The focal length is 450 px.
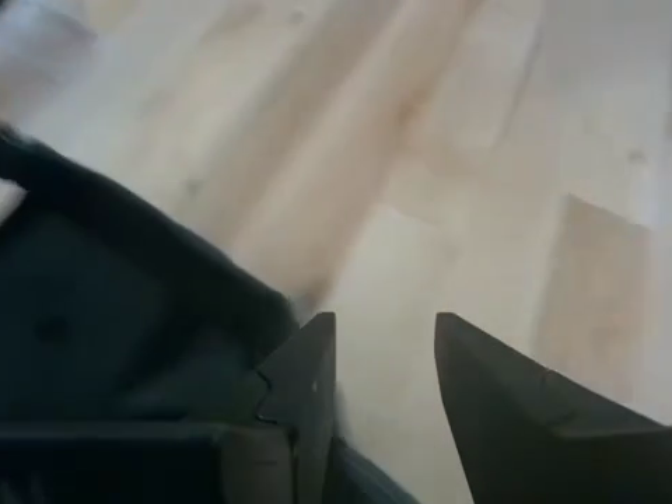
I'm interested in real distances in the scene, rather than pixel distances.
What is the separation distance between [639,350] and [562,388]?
167 millimetres

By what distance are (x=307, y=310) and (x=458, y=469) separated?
8.4 cm

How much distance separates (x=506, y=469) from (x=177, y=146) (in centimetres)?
20.1

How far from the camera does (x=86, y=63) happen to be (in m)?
0.238

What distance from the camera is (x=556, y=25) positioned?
0.309 m

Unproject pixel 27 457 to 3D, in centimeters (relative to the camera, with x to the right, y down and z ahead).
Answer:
(-2.4, 1.6, 3.6)

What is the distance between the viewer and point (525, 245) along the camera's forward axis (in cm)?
21.7

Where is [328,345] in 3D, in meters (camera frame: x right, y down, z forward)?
(-0.001, 0.018, 0.087)

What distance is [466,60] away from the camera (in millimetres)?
278

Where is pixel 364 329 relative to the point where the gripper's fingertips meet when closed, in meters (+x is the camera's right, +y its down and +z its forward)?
(-0.001, 0.012, 0.078)

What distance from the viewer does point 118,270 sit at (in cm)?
18.8

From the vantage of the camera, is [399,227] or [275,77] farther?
[275,77]

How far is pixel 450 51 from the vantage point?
281 millimetres

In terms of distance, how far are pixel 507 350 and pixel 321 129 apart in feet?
0.588

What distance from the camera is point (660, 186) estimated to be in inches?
9.76

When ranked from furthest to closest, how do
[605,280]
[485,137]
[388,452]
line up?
1. [485,137]
2. [605,280]
3. [388,452]

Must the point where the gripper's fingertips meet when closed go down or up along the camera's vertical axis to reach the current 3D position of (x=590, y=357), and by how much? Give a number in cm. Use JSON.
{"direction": "down", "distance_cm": 2.6}

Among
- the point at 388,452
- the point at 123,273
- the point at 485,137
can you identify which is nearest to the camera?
the point at 388,452

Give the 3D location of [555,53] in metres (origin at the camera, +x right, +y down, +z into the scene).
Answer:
(0.144, -0.130, 0.293)

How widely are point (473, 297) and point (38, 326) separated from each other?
176mm

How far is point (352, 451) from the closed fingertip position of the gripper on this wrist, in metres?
0.076

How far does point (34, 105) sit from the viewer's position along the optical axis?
0.724ft

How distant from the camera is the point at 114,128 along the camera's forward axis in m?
0.221

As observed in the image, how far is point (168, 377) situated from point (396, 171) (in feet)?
0.464

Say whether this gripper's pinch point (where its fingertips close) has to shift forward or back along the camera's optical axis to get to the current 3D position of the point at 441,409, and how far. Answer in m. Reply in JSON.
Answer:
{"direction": "forward", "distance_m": 0.066}

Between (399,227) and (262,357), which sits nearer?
(262,357)

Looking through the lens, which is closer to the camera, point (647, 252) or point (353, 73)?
point (647, 252)
